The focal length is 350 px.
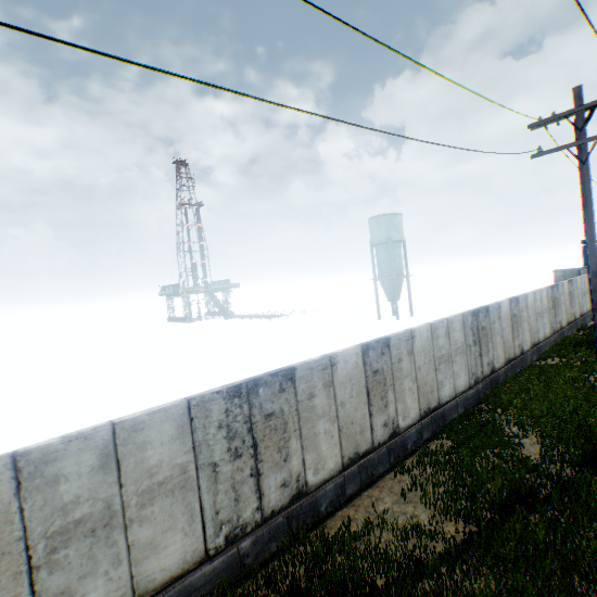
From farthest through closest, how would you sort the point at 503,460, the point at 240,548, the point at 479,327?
the point at 479,327 → the point at 503,460 → the point at 240,548

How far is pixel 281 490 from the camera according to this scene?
7593mm

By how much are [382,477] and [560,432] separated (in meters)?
5.68

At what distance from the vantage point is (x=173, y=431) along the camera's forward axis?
242 inches

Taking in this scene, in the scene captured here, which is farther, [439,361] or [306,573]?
[439,361]

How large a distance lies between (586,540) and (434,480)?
329 cm

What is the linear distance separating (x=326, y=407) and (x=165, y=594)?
14.8 feet

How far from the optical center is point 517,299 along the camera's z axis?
17.3 meters

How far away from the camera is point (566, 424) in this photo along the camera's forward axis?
11332 millimetres

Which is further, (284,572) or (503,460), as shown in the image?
(503,460)

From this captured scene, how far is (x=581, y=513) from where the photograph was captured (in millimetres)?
7308

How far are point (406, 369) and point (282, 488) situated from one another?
206 inches

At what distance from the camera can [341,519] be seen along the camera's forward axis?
797 centimetres

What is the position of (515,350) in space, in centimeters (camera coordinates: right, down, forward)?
(1048, 248, 1678)

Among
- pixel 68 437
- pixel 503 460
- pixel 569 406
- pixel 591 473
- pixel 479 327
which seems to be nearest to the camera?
pixel 68 437

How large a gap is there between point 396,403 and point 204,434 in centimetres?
611

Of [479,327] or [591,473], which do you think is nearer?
[591,473]

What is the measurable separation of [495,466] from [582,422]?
3883 millimetres

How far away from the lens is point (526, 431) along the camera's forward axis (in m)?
11.2

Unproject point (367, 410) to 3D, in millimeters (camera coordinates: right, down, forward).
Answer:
(1879, 3052, 9525)

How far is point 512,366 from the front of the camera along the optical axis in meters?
16.4

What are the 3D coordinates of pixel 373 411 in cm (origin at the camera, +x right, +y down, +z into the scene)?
(210, 314, 971)

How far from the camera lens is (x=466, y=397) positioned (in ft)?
43.3
